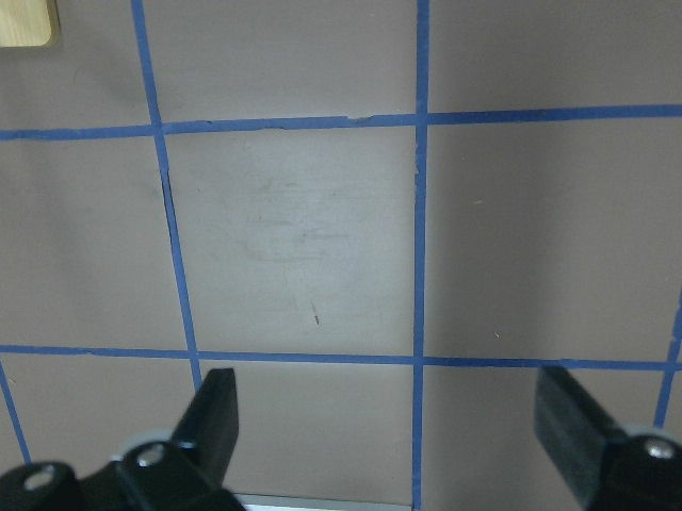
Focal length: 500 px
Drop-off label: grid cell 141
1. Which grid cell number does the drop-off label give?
Grid cell 141.
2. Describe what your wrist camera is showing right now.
I'm looking at a flat, greyish-beige surface marked into a grid with blue lines, with a few dark scuffs on it. Two dark gripper fingers show at the bottom left and bottom right. A pale yellowish object with a rounded corner is partly visible at the top left.
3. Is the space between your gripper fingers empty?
Yes, there is nothing held between them.
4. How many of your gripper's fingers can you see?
Two fingers.
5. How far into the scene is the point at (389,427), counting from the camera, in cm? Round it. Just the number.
54
